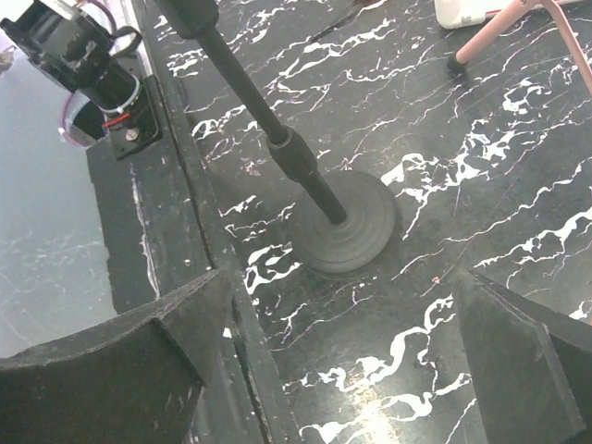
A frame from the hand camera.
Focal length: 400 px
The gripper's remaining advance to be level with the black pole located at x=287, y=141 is 0.13 m.
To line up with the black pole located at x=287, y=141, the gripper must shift left.
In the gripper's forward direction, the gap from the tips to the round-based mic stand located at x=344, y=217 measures 0.17 m.
